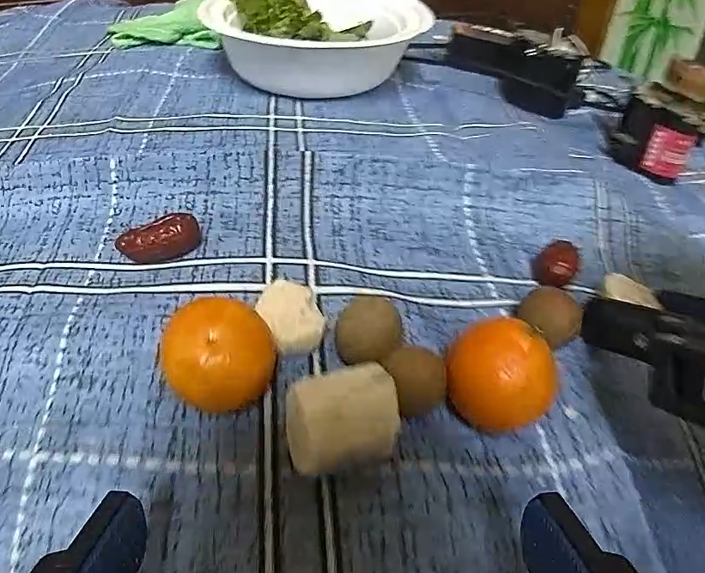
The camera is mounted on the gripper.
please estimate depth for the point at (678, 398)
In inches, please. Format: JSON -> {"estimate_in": 4.4}
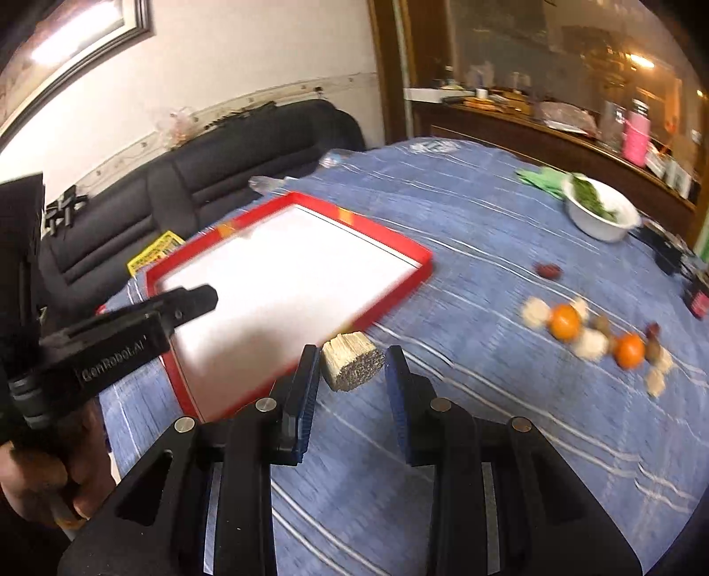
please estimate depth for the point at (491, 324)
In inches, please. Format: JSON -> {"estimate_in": 8.6}
